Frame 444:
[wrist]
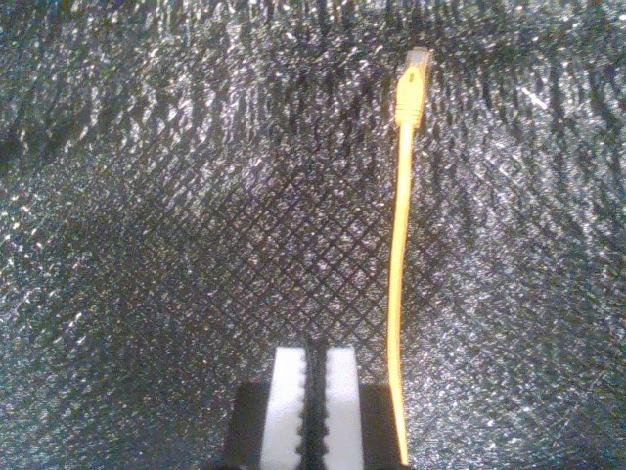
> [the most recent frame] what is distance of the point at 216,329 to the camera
303 mm
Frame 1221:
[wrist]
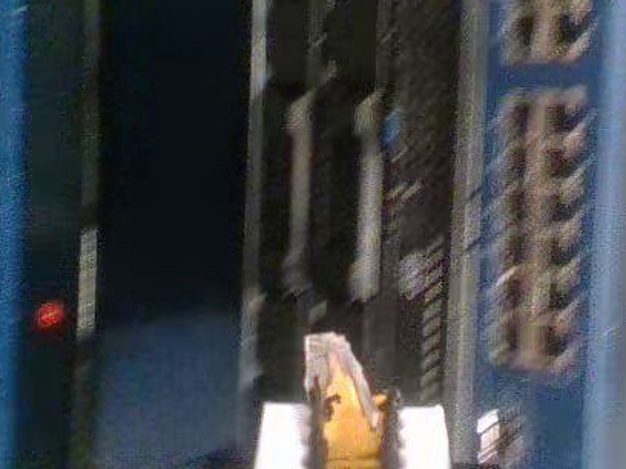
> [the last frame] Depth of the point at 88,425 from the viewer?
424 mm
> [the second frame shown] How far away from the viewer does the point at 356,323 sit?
326 mm
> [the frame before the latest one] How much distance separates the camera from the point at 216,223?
298 mm
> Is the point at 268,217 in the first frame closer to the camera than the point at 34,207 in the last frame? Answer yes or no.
yes
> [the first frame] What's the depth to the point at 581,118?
283 mm
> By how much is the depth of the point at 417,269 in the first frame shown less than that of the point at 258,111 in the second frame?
48 mm
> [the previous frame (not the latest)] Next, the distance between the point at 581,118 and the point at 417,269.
105 mm
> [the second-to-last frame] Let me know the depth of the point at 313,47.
287 mm
